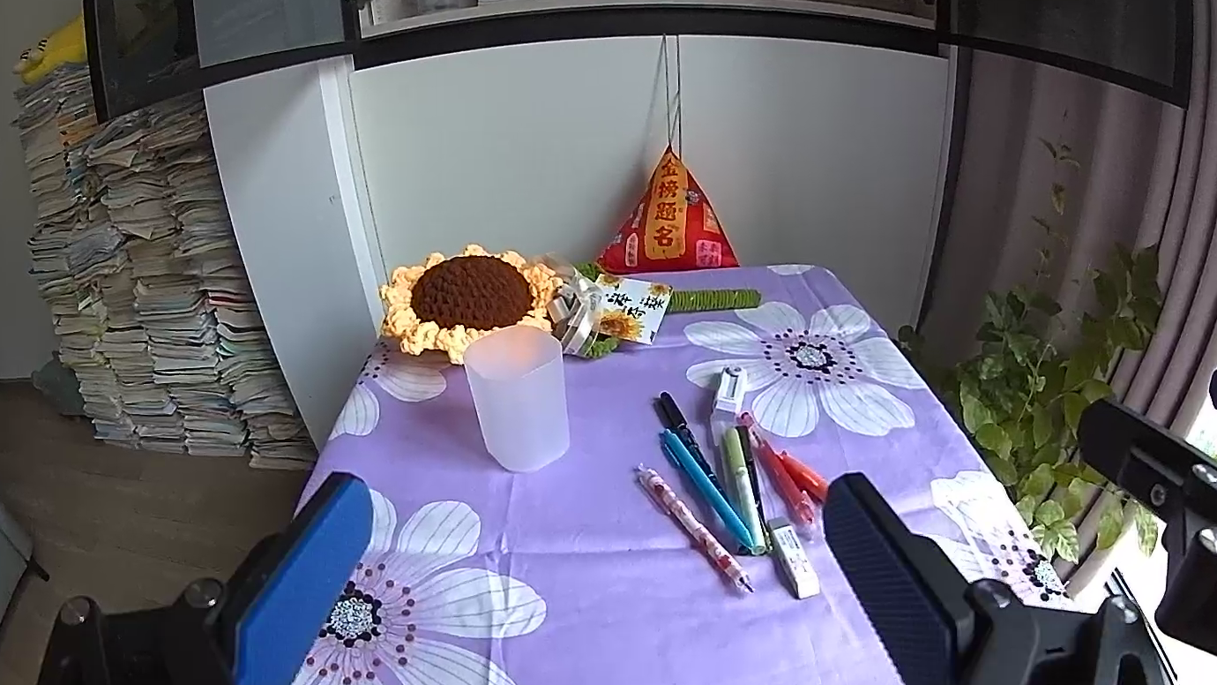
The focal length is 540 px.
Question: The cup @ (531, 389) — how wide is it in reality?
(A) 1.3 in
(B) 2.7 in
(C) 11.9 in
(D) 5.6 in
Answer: B

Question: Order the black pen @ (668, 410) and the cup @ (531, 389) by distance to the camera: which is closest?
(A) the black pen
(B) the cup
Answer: B

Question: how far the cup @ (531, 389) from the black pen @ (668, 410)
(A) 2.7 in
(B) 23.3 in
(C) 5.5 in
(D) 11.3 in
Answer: C

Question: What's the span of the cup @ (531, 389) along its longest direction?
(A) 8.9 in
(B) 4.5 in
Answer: B

